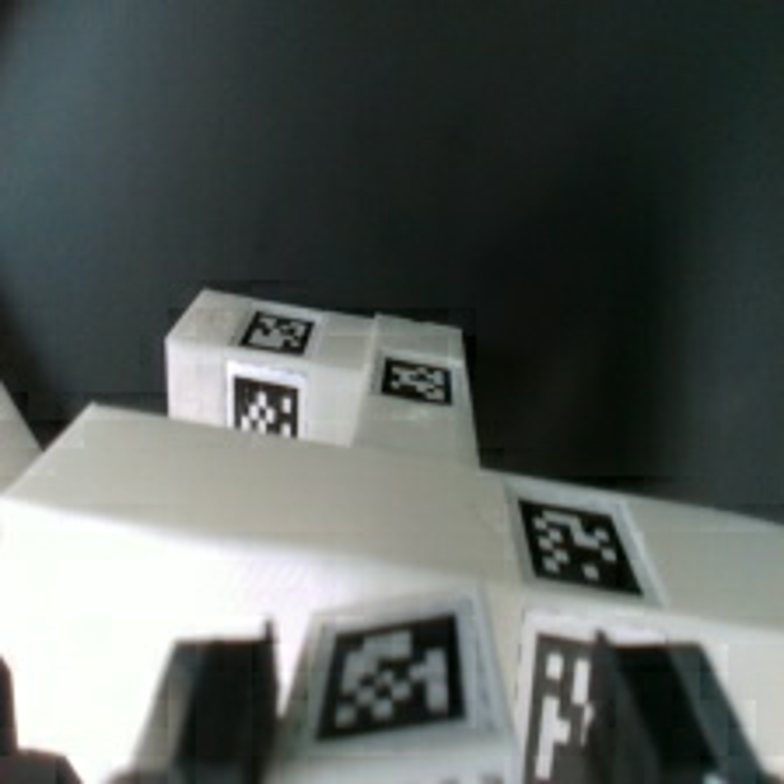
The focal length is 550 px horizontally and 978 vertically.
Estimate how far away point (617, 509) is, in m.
0.119
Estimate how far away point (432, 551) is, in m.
0.102
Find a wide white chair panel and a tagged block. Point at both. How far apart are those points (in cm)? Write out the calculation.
Wide white chair panel: pixel (211, 526), depth ~ 10.0 cm
Tagged block: pixel (316, 369), depth ~ 16.2 cm
Gap across the image ~ 2.0 cm
Depth gap = 16.2 - 10.0 = 6.2 cm
Total distance = sqrt(gap across the image**2 + depth gap**2) = sqrt(2.0**2 + 6.2**2) = 6.5 cm
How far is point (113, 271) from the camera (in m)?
0.193
